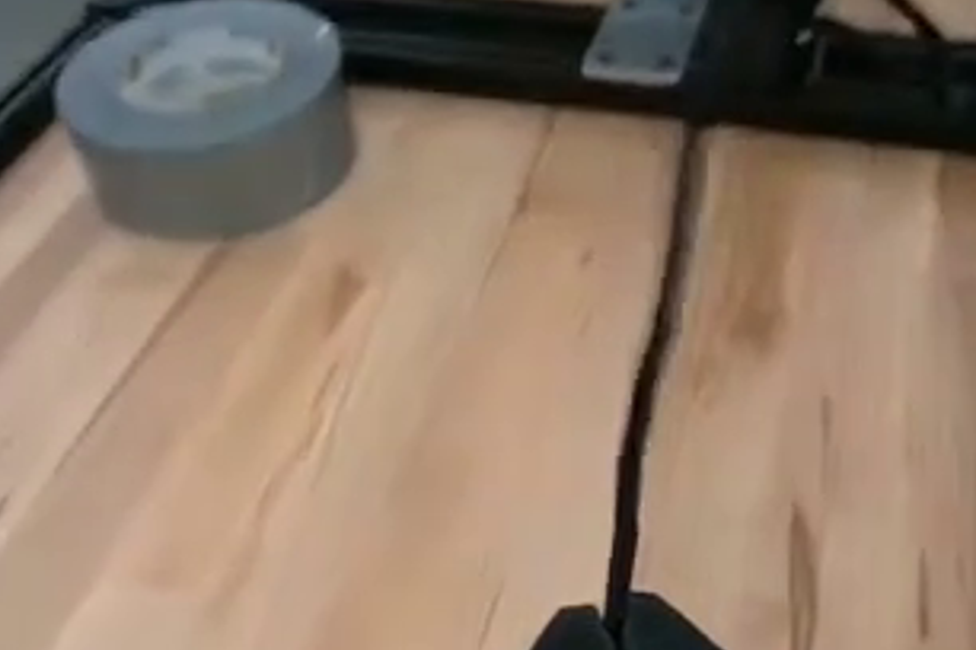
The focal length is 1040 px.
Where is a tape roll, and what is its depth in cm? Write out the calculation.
Pixel: (202, 100)
Edges: (76, 141), (346, 96)
Apparent size = sqrt((346 - 76)**2 + (141 - 96)**2) = 274 px
True size ~ 12.3 cm
Depth = focal length * true size / apparent size = 1040 * 12.3 / 274 = 46.7 cm
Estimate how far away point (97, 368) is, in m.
0.433
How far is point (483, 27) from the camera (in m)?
0.571
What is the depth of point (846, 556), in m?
0.357
